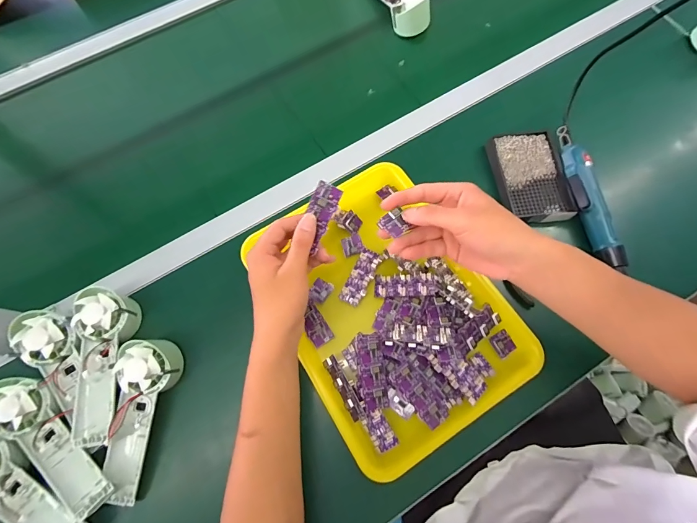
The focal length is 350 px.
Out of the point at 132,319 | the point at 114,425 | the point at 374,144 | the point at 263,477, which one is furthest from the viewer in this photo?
the point at 374,144

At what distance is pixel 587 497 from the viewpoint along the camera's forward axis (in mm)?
362

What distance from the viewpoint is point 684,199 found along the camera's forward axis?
53.9 cm

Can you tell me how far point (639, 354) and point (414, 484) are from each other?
11.87 inches

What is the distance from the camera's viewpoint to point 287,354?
34.6 centimetres

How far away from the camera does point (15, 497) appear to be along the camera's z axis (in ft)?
1.250

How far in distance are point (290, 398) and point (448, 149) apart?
0.502m

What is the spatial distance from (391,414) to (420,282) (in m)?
0.160

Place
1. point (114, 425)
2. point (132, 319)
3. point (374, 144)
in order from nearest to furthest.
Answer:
1. point (114, 425)
2. point (132, 319)
3. point (374, 144)

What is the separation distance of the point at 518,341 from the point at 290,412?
0.281 m

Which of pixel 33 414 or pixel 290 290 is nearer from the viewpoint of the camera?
pixel 290 290

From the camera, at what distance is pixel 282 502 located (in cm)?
33.6

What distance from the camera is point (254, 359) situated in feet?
1.114

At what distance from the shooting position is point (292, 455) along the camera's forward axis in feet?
1.165

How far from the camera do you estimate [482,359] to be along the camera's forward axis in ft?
1.405

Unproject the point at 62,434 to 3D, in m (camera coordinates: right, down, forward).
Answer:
(-0.325, 0.196, 0.399)

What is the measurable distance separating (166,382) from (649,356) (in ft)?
1.651

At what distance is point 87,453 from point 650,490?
21.81 inches

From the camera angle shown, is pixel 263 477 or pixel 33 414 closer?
pixel 263 477

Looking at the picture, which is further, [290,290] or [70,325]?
[70,325]

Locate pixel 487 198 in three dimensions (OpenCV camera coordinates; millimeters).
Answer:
(134, -61, 337)

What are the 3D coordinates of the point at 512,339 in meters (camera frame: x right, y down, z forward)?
(0.203, 0.097, 0.434)

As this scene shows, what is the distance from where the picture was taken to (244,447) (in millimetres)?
326
